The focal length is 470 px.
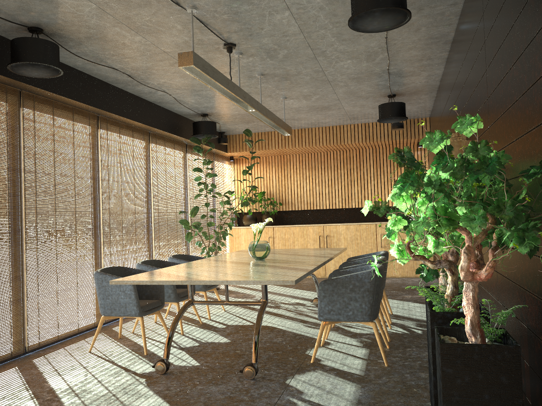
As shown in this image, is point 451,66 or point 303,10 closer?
point 303,10

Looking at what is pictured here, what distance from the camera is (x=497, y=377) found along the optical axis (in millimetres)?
2017

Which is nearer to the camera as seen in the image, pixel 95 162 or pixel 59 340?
pixel 59 340

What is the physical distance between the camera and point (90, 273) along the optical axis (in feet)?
21.5

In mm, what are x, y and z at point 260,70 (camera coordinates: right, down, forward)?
(-148, -1818, 6410)

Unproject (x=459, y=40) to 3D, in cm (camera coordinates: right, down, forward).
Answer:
(200, -172, 496)

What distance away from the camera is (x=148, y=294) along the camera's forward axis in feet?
19.2

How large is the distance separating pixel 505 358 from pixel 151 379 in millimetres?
3329

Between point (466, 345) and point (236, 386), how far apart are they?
2.56m

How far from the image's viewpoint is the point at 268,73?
21.5 feet

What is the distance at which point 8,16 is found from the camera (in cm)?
450

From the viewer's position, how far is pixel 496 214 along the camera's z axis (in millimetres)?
1891

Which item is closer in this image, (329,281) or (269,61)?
(329,281)

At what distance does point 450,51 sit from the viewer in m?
5.79

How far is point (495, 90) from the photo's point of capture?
3307 mm

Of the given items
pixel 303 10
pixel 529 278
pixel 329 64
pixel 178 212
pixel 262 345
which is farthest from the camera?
pixel 178 212

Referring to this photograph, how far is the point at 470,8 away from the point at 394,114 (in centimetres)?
366

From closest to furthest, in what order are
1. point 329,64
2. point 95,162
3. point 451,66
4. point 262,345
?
point 262,345
point 451,66
point 329,64
point 95,162

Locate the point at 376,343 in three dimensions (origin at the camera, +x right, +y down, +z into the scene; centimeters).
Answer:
(119, 159, 531)

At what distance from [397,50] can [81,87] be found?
4088 millimetres

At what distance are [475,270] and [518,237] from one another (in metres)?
0.25

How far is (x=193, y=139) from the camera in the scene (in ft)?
28.9

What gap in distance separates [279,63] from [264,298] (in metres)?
3.14
